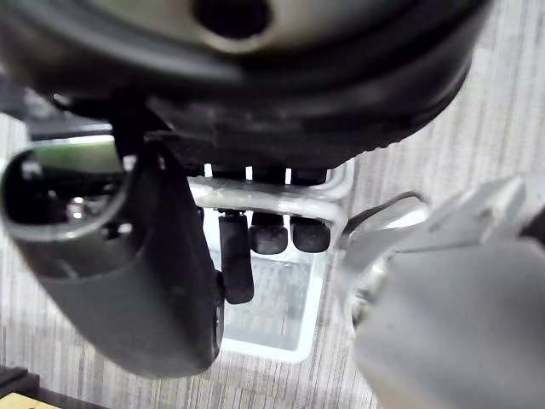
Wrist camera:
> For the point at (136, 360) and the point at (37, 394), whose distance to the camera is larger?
The point at (37, 394).
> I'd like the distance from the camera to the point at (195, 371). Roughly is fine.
83 millimetres or so.
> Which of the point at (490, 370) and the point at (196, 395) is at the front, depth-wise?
The point at (490, 370).
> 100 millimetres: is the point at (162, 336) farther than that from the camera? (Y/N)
N
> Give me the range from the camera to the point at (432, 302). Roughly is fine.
Depth: 119 millimetres.
